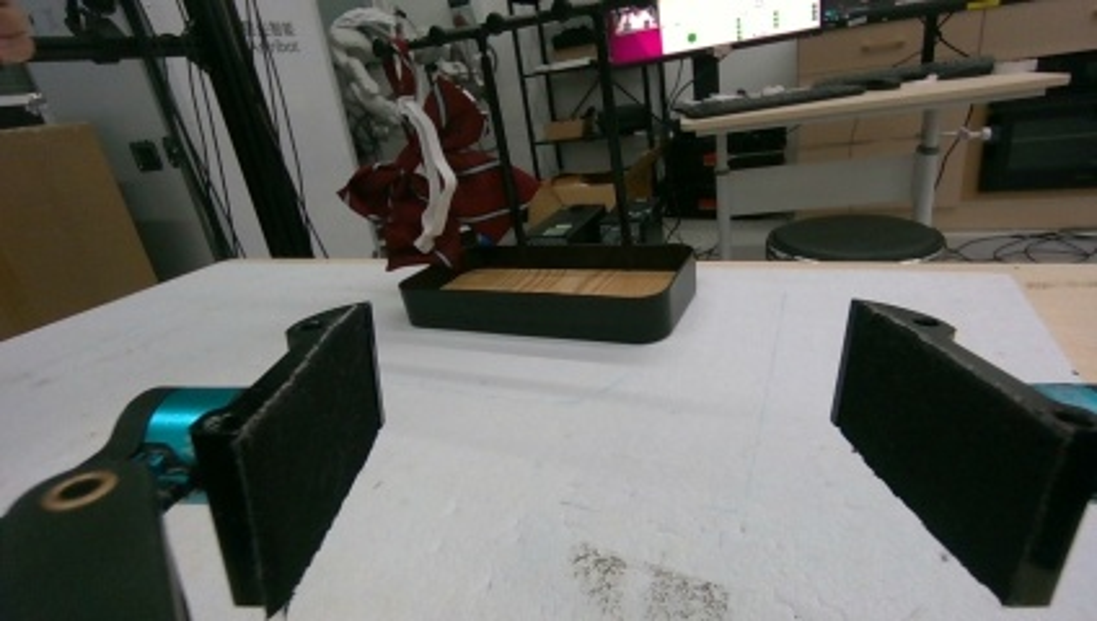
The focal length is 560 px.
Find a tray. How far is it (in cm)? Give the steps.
Position in the image: (619, 278)
Endpoints: (402, 297), (692, 293)
Size in pixels = √((692 - 402)² + (297 - 293)²) = 290 px
Actual size ≈ 19.7 cm
Distance from the camera = focal length × actual size / size in pixels = 560 × 19.7 / 290 = 38.0 cm
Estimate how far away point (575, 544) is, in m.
0.20
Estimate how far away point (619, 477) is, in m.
0.23
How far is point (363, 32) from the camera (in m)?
2.66
